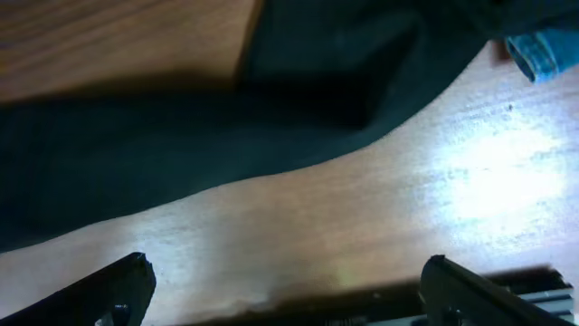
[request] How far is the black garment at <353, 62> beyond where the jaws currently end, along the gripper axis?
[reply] 0.126 m
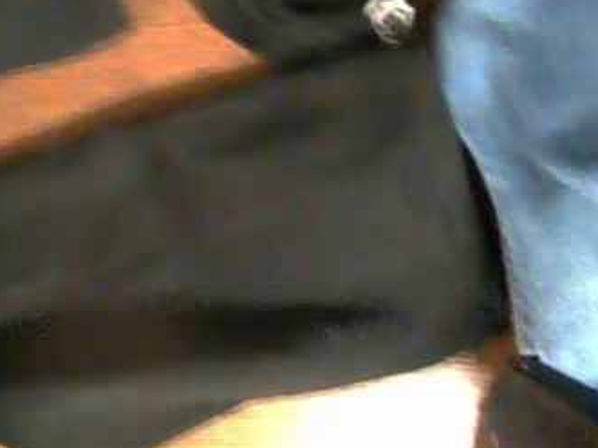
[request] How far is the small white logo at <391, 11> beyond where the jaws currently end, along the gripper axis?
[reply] 0.166 m
